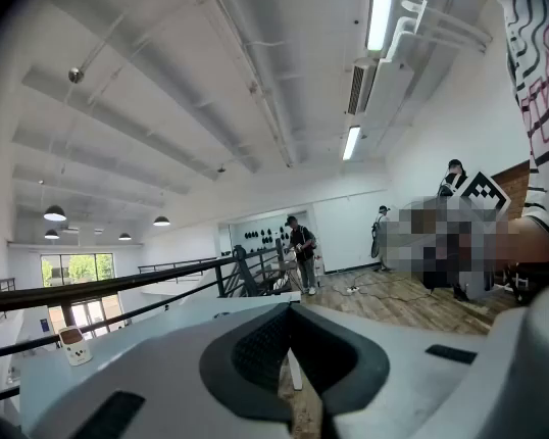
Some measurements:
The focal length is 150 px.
Query: which is nearer, point column 314, row 119 or point column 320, row 302
Result: point column 320, row 302
Query: depth check: point column 251, row 232 beyond point column 323, row 289?
Result: yes
Query: In this picture, how far from the camera is point column 251, row 221? I need it in cm.
Result: 716 cm
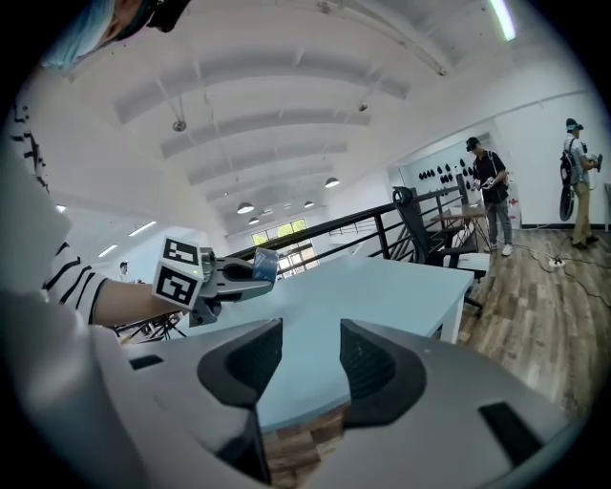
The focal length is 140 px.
Query: which is nearer, point column 284, row 171 or point column 411, row 221
Result: point column 411, row 221
Query: depth check: point column 426, row 304 beyond point column 270, row 144?
Result: no
Query: In this picture, how far from the camera is point column 418, row 255? I need it in cm.
Result: 103 cm
